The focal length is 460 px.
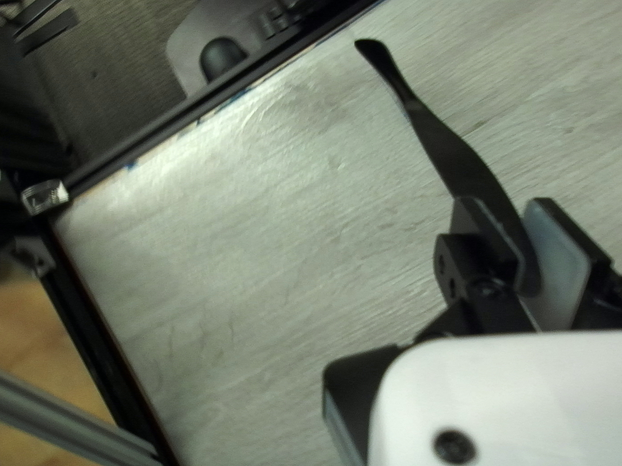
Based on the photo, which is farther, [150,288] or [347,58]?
[150,288]

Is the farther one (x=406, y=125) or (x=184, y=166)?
(x=184, y=166)

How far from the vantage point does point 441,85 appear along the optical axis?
0.360 metres

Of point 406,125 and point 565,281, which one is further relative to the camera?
point 406,125

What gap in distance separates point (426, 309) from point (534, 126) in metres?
0.162

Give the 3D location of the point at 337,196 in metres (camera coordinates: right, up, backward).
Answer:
(0.022, 0.029, -0.373)

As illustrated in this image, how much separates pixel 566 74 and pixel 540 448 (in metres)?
0.357

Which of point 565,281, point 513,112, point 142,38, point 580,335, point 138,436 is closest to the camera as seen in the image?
point 580,335

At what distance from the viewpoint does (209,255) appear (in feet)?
1.279

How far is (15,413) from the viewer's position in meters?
0.295

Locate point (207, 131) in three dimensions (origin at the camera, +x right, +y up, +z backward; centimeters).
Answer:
(-8.6, 8.5, -38.8)

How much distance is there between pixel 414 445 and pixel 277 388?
33.2 centimetres

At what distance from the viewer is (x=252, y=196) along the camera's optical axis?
38.3 cm

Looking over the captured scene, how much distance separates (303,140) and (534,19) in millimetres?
198

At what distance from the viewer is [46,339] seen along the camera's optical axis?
0.412 m

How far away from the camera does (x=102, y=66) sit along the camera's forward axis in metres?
1.313

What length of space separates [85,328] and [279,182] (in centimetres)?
20.4

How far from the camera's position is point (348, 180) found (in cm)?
37.2

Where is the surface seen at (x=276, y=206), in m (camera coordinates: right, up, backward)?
(-0.028, 0.022, -0.381)

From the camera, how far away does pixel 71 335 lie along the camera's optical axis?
38.8 cm

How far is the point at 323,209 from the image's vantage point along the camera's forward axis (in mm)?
375

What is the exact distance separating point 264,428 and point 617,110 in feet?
1.209

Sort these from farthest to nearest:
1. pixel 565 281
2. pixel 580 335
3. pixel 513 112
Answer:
pixel 513 112
pixel 565 281
pixel 580 335
